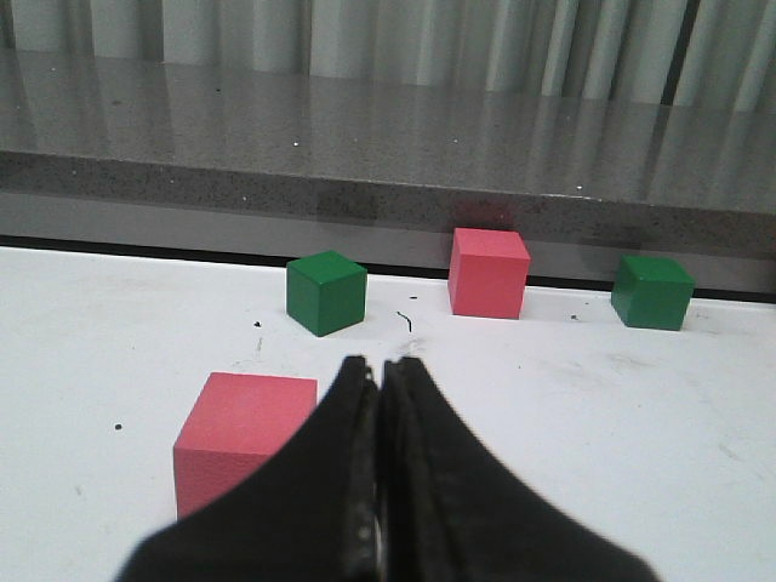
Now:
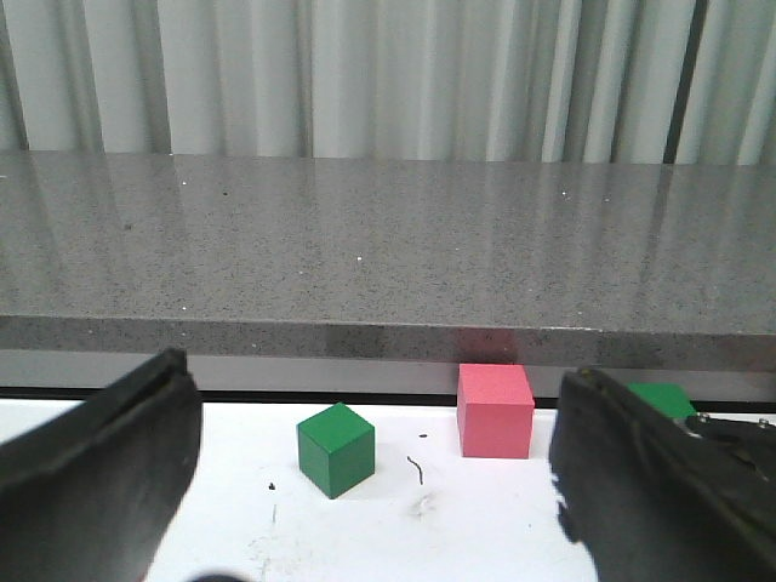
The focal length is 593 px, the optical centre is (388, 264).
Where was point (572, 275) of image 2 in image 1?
[572, 164]
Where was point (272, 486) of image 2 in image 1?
[258, 324]
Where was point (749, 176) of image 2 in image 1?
[746, 118]
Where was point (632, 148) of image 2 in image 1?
[631, 87]
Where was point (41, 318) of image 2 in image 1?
[23, 154]
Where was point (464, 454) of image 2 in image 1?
[455, 311]
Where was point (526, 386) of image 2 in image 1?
[522, 246]
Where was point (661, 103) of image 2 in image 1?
[664, 40]
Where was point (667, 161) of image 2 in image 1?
[665, 103]
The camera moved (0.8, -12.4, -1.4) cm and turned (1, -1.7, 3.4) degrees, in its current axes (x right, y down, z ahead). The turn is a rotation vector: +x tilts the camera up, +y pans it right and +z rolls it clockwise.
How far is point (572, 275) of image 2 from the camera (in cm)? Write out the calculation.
Same point in image 1: (572, 164)
Lens distortion: small
Corrected for the turn = (572, 164) rotated by (-1, 1.7, -3.4) degrees = (585, 162)
Disparity in y = 162 − 275 = -113 px
Pixels from centre = 162 − 264 = -102 px
Depth = (focal length × move down − pixels from centre × move ahead) / disparity = (593 × (-12.4) − (-102) × (-1.4)) / (-113) = (-7353.2 − 142.8) / (-113) = -7496 / (-113) = 66.3 cm
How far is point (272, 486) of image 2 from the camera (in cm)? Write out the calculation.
Same point in image 1: (258, 324)
Lens distortion: small
Corrected for the turn = (258, 324) rotated by (-1, 1.7, -3.4) degrees = (280, 341)
Disparity in y = 341 − 486 = -145 px
Pixels from centre = 341 − 264 = 77 px
Depth = (focal length × move down − pixels from centre × move ahead) / disparity = (593 × (-12.4) − 77 × (-1.4)) / (-145) = (-7353.2 − (-107.8)) / (-145) = -7245.4 / (-145) = 50.0 cm
